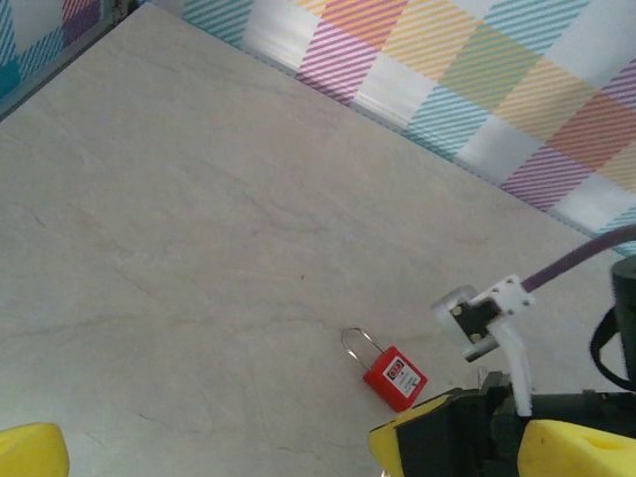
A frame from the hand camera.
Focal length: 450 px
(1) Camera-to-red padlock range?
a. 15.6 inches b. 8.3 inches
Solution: a
